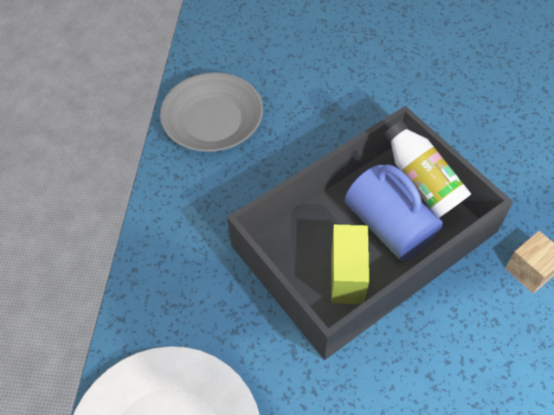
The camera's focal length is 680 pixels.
Q1. how far behind pixel (477, 172), depth-wise, is the plate located at (211, 111) in centimeters? Roughly is fine.
A1. 16

Q2. how far behind the block located at (533, 262), depth-wise, is pixel (488, 5) in centimeters? Roughly is fine.
A2. 32

Q3. how far behind pixel (400, 185), depth-wise, is pixel (425, 52) in centimeters? Roughly is fine.
A3. 22

